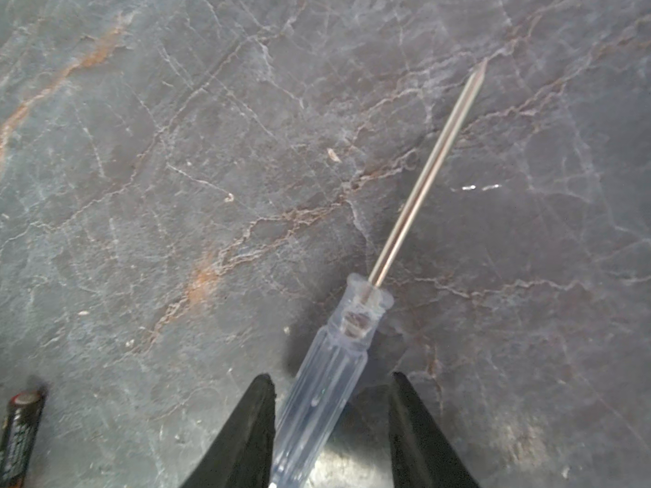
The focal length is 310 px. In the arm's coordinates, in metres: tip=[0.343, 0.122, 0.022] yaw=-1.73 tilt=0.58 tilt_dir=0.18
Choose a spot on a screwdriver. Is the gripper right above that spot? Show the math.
Screwdriver: at (328, 374)
Going straight down, the gripper lands at: (331, 390)
Gap right in the picture: about -0.001 m
Gap up in the picture: about 0.005 m
Picture right, in the arm's axes = (cos(yaw), sin(yaw)) = (cos(-1.73), sin(-1.73)) = (-0.159, -0.987)
Picture up, in the arm's axes = (-sin(yaw), cos(yaw)) = (0.987, -0.159)
Move = gap right * picture right + gap up * picture up = -0.001 * (-0.159, -0.987) + 0.005 * (0.987, -0.159) = (0.005, 0.000) m
Goal = tip + move = (0.343, 0.122) + (0.005, 0.000) = (0.348, 0.122) m
Length of the move = sqrt(0.005^2 + 0.000^2) = 0.005 m
Lined up (within 0.02 m)? 0.005 < 0.02, so yes
